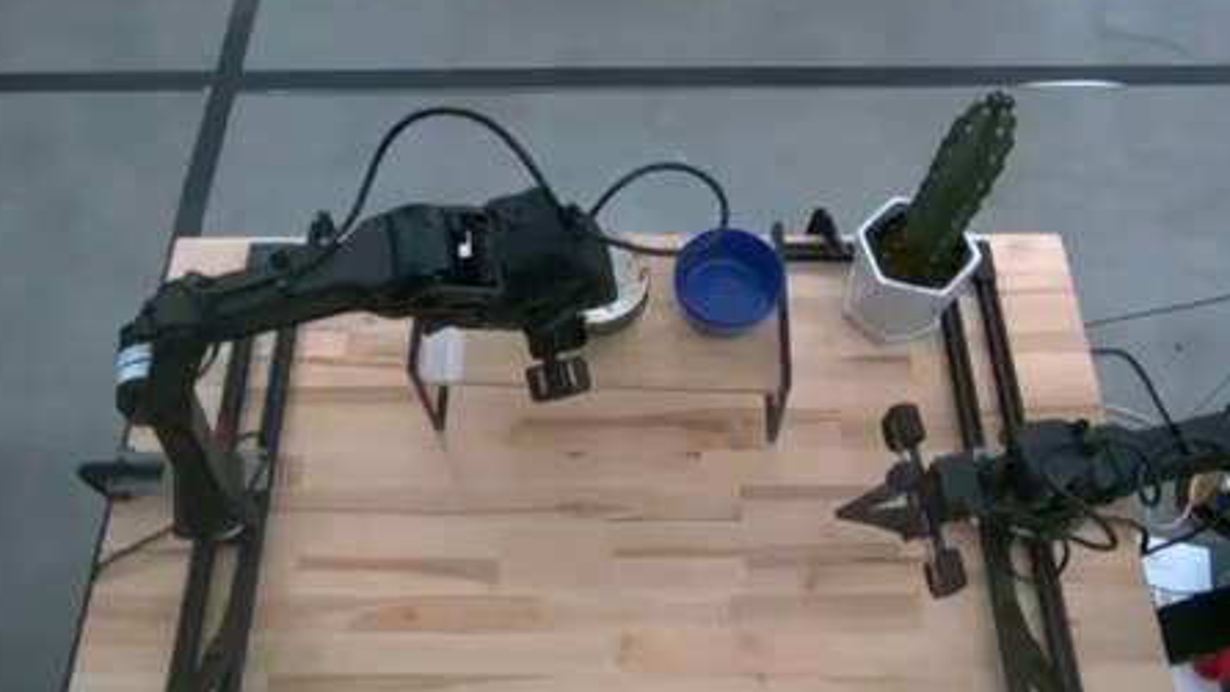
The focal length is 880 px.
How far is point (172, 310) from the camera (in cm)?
64.1
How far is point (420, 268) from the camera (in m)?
0.609
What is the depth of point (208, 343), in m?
0.651
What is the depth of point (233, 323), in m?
0.634
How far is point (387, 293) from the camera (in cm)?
61.0
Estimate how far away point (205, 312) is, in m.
0.633
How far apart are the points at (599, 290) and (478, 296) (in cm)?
12.4
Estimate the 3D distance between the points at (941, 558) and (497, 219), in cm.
51.4
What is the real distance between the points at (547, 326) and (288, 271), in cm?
22.5
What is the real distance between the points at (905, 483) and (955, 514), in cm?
5.2
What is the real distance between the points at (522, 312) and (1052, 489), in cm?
50.5
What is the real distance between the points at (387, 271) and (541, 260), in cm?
10.7
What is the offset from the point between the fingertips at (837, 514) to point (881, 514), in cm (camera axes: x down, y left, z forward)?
-0.2, -3.9, -1.5
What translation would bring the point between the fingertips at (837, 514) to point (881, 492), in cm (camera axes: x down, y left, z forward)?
-2.3, -4.1, -0.9
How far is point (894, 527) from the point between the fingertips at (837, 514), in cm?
6.1
